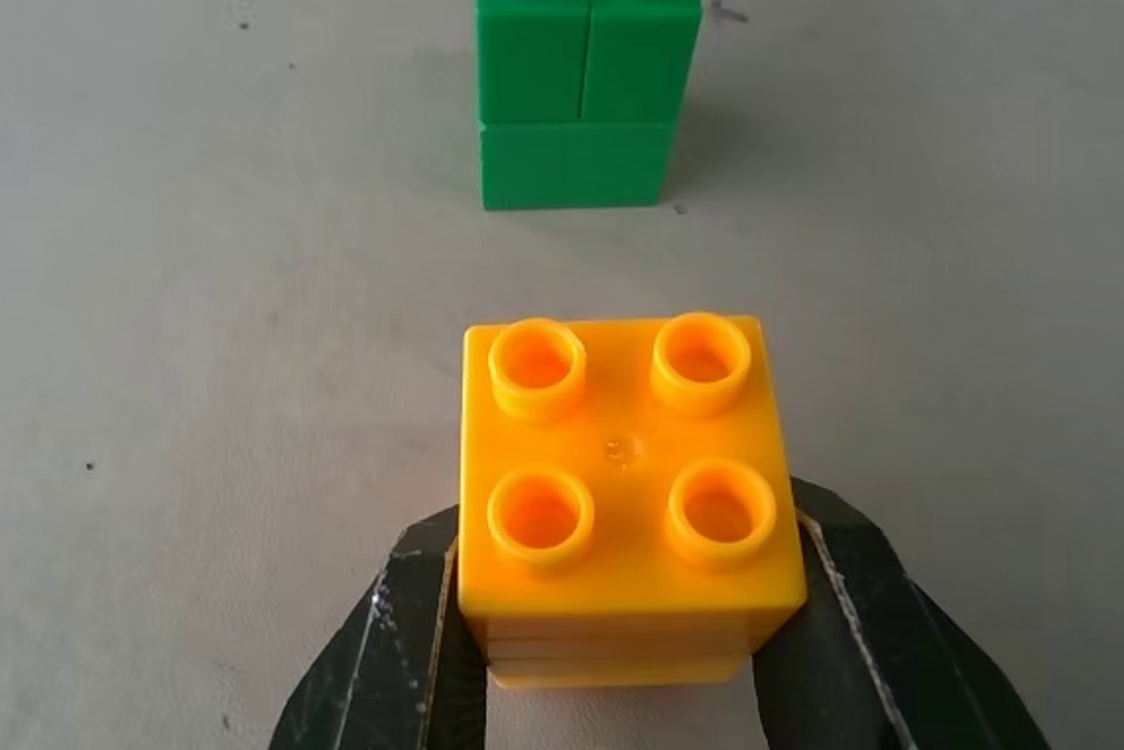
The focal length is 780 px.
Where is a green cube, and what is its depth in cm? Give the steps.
Pixel: (642, 40)
Edge pixels: (588, 55), (688, 65)
Size in pixels = sqrt((688 - 588)**2 + (65 - 55)**2) = 100 px
Actual size ~ 1.5 cm
Depth = focal length * actual size / size in pixels = 780 * 1.5 / 100 = 11.7 cm
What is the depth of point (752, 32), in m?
0.16
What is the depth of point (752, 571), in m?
0.07
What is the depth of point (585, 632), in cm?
7.7
